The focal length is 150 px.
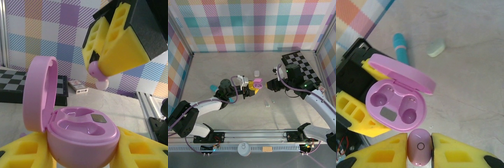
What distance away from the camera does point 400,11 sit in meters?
0.622

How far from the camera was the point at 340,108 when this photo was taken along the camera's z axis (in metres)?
0.143

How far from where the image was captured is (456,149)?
0.229 ft

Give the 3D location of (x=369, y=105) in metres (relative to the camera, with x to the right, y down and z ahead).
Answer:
(-0.046, 0.020, 0.135)

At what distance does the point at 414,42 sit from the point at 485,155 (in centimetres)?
47.9

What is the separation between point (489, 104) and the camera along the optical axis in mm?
319

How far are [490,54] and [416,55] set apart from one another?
0.723 feet

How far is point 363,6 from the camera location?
65.9cm

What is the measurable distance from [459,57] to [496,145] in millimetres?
223

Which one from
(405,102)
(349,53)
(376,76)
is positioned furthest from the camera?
(349,53)

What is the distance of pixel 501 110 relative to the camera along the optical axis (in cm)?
30.3

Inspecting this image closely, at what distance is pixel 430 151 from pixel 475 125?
0.264 meters

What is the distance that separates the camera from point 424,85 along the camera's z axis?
10.7cm

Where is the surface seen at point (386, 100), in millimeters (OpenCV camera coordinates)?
(-32, 16, 141)

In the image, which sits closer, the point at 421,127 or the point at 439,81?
the point at 421,127

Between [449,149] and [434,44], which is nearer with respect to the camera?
[449,149]

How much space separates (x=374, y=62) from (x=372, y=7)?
69.4cm

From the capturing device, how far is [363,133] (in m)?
0.138

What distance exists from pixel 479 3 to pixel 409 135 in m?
0.473

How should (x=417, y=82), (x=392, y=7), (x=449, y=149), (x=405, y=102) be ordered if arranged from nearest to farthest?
1. (x=449, y=149)
2. (x=417, y=82)
3. (x=405, y=102)
4. (x=392, y=7)

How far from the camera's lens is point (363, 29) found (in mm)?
705

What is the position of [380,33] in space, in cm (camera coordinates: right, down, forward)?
(-17.2, -21.7, 63.8)

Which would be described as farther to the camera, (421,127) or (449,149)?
(421,127)
